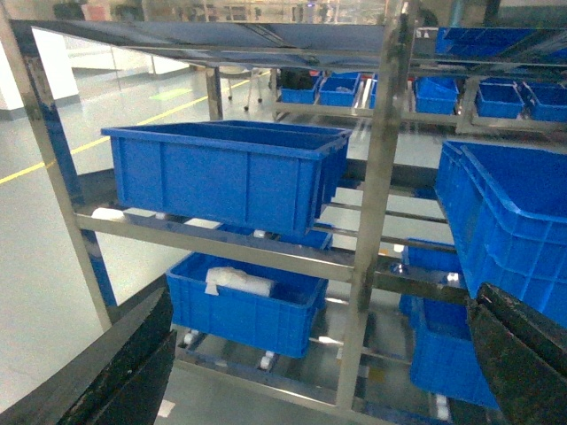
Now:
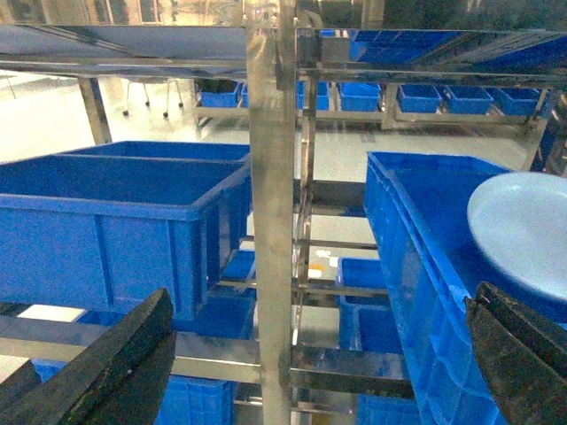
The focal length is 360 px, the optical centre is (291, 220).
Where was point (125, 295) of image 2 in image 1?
[257, 212]
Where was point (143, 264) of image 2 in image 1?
[275, 190]
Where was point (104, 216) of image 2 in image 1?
[253, 153]
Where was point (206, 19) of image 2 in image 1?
[361, 18]
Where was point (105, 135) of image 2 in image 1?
[220, 114]
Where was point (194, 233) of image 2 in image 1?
[314, 169]
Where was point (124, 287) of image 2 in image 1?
[258, 206]
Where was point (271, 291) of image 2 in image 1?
[372, 205]
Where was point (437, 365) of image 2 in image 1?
[488, 260]
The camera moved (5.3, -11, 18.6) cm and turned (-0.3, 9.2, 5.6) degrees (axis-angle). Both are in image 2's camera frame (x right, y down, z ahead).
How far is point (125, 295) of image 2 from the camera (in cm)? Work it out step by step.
Same point in image 1: (257, 212)
Lens distortion: small
Without the rotation = (257, 212) rotated by (0.3, -9.2, -5.6) degrees = (197, 216)
Disparity in y = 216 - 295 = -79 px
Pixels from centre = 216 - 220 = -4 px
Depth = (focal length * move down - pixels from centre * move ahead) / disparity = (360 * (-11) - (-4) * 18.6) / (-79) = (-3960 - (-74.4)) / (-79) = -3885.6 / (-79) = 49.2 cm
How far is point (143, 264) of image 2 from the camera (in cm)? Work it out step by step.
Same point in image 1: (275, 190)
Lens distortion: small
Without the rotation = (275, 190) rotated by (0.3, -9.2, -5.6) degrees = (213, 192)
Disparity in y = 192 - 264 = -72 px
Pixels from centre = 192 - 220 = -28 px
Depth = (focal length * move down - pixels from centre * move ahead) / disparity = (360 * (-11) - (-28) * 18.6) / (-72) = (-3960 - (-520.8)) / (-72) = -3439.2 / (-72) = 47.8 cm
